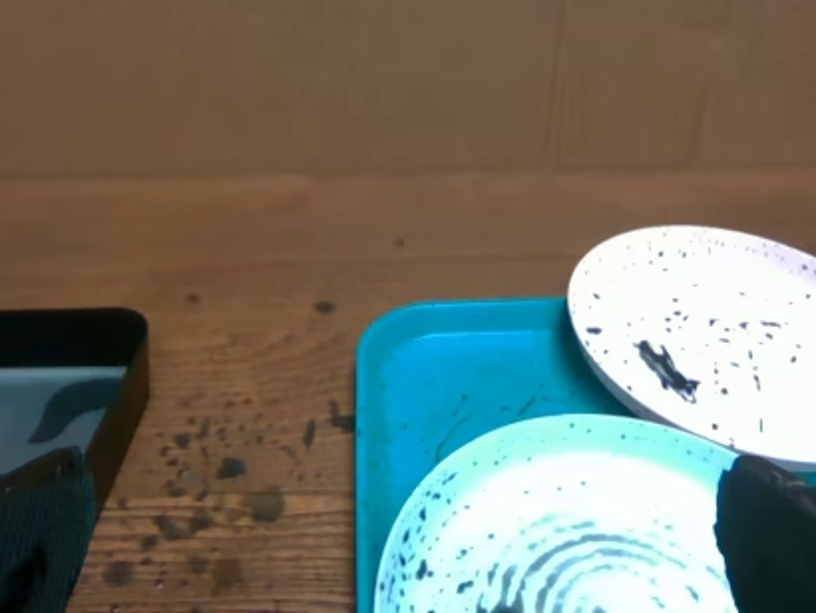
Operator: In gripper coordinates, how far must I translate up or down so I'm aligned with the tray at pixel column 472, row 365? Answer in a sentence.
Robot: The up/down offset of the tray at pixel column 472, row 365 from the tool axis, in the tool frame, is 145 mm down.
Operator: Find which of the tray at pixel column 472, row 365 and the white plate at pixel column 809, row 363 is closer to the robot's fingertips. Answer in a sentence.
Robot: Looking at the tray at pixel column 472, row 365 and the white plate at pixel column 809, row 363, the one closer to the robot's fingers is the tray.
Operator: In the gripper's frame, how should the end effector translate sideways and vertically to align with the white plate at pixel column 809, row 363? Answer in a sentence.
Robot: The alignment correction needed for the white plate at pixel column 809, row 363 in gripper coordinates is 222 mm to the right and 136 mm down.
